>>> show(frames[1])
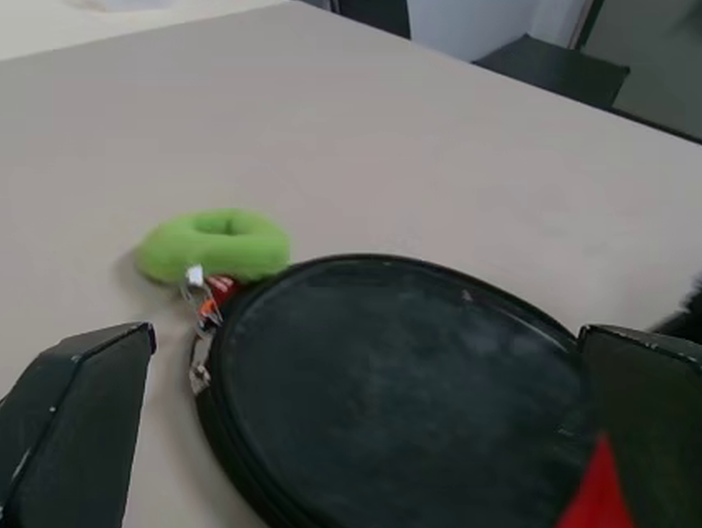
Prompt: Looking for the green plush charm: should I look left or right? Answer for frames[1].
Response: Left.

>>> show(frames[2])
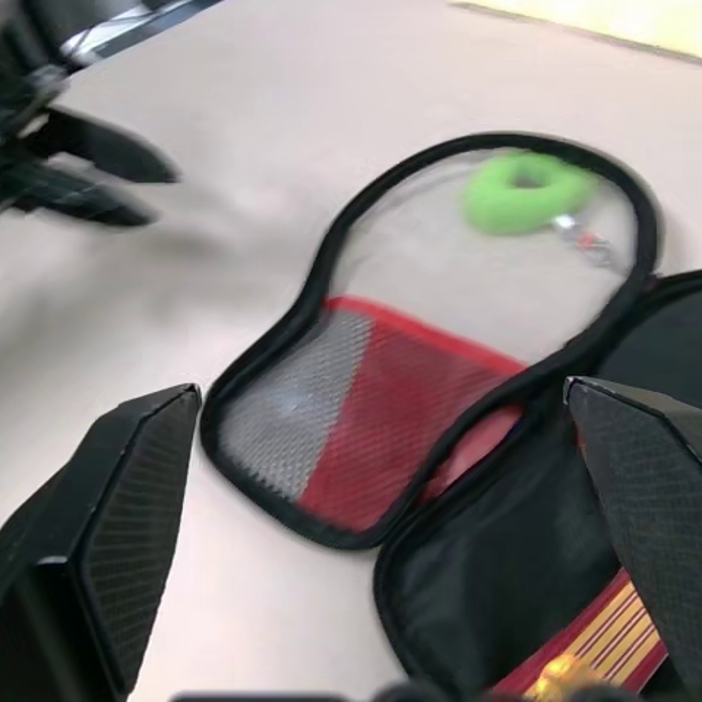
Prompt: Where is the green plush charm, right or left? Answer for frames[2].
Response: Right.

